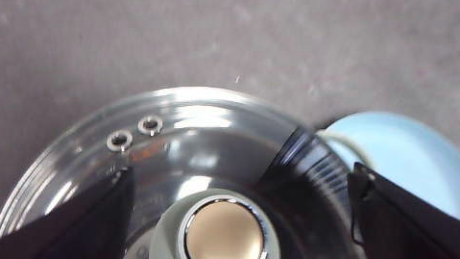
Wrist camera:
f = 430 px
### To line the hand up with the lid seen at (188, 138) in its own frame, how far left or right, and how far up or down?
0.040 m left; 0.074 m down

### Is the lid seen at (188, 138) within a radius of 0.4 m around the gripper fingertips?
yes

